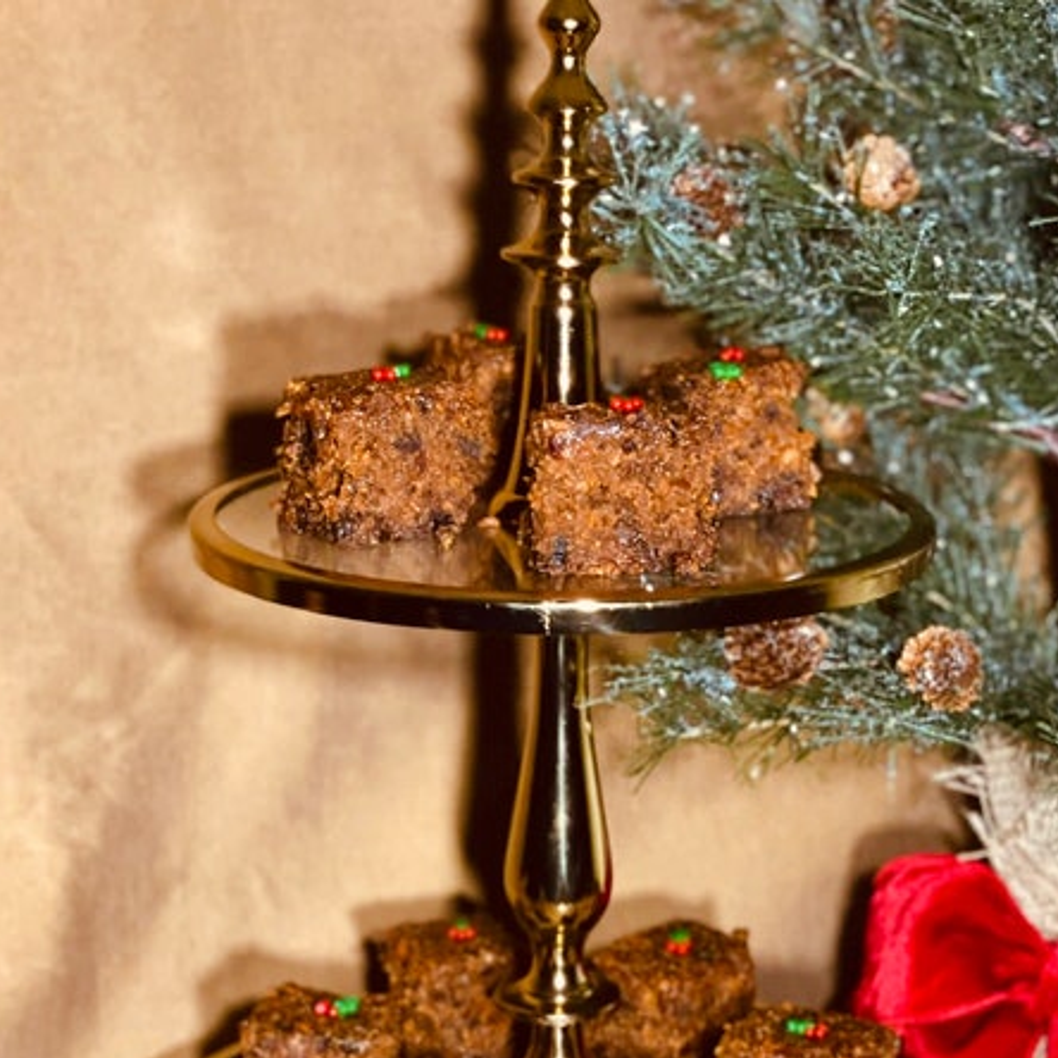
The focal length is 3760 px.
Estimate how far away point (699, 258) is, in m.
1.199
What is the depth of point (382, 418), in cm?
107.6
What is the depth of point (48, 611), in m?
1.284
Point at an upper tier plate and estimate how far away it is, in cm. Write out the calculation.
Location: (532, 601)
Opposite edges: (203, 565), (925, 558)
Size in pixels = sqrt((925 - 203)^2 + (565 - 558)^2) = 722 px
Actual size ≈ 20.1 cm
Distance from the camera = focal length * actual size / size in pixels = 3760 * 20.1 / 722 = 104.7 cm
